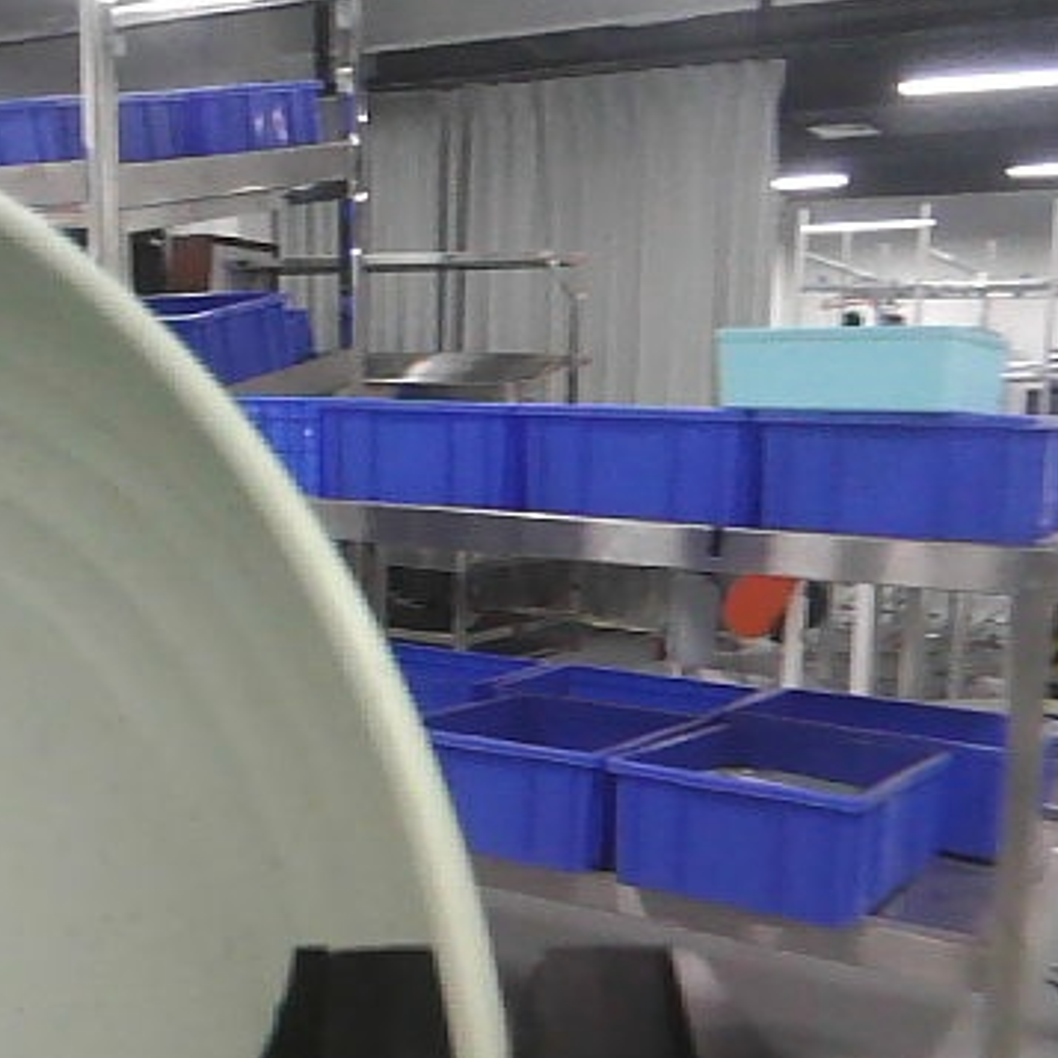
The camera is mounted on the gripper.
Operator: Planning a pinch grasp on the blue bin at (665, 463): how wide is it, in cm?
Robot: 12.6 centimeters
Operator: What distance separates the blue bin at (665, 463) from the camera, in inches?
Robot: 67.6 inches
